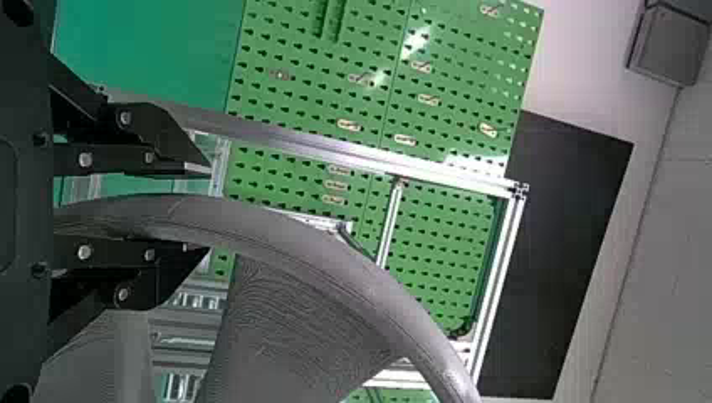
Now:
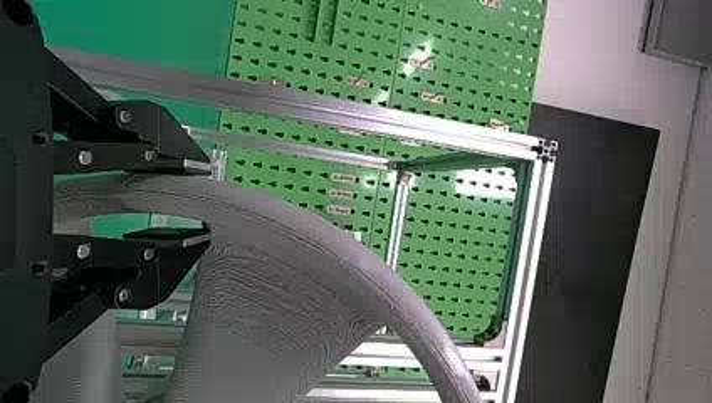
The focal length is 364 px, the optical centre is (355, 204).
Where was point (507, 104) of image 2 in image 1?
[497, 111]
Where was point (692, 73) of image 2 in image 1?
[669, 91]
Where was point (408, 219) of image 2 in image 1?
[398, 213]
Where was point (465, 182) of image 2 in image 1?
hidden
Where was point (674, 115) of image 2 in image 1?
[649, 129]
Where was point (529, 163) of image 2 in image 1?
[505, 200]
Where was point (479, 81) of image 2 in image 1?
[473, 86]
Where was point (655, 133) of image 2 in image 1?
[629, 146]
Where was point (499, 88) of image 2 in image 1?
[491, 94]
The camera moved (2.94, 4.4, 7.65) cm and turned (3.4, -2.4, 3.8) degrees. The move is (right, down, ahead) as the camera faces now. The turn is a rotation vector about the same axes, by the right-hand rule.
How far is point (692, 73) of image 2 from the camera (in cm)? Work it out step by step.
In image 1: (669, 91)
Lens distortion: small
With the camera's turn undone = (669, 91) rotated by (-3.4, 2.4, -3.8) degrees = (683, 89)
Parallax in y = 89 - 73 = 16 px
Pixels from centre = 89 - 204 = -115 px
Depth = (focal length * move down - pixels from centre * move ahead) / parallax = (364 * 4.4 - (-115) * 7.65) / 16 = (1601.6 - (-879.75)) / 16 = 2481.35 / 16 = 155.1 cm
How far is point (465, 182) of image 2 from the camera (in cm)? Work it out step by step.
In image 1: hidden, so can't triangulate
Estimated depth ≈ 121.4 cm
